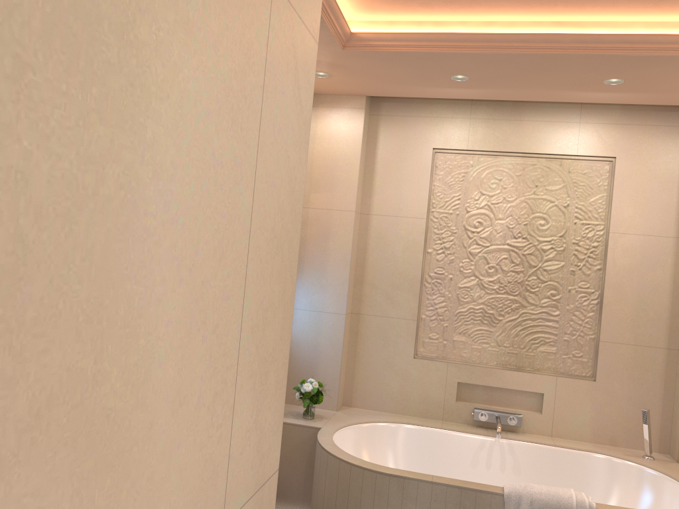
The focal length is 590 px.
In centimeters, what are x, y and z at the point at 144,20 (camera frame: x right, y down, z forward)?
(-14, -17, 43)

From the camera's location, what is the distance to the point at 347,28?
2.76m

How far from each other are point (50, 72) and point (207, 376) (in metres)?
0.34

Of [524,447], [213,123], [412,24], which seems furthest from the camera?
[524,447]

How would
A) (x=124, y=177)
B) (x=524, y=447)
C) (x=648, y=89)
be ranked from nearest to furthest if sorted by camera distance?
(x=124, y=177), (x=648, y=89), (x=524, y=447)

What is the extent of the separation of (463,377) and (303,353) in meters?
1.00

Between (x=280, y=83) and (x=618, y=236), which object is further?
(x=618, y=236)

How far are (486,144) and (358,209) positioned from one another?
884mm

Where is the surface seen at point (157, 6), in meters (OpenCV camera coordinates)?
(-0.14, -0.19, 0.45)

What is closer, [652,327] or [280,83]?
[280,83]

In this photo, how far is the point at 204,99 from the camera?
1.76 feet

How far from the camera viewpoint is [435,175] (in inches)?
146

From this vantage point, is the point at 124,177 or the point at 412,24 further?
the point at 412,24

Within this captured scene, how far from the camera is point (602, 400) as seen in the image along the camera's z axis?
11.3 feet

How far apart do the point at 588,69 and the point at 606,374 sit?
5.71 feet

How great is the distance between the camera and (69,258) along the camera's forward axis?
14.8 inches

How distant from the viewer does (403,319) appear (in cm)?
370

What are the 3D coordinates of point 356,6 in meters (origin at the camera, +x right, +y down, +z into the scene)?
(0.08, -1.15, 2.72)

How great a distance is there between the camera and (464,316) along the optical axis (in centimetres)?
365

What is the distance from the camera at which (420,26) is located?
111 inches

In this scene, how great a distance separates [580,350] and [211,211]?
3369 millimetres

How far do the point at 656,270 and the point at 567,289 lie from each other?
50 centimetres

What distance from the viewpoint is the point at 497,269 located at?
11.8 ft
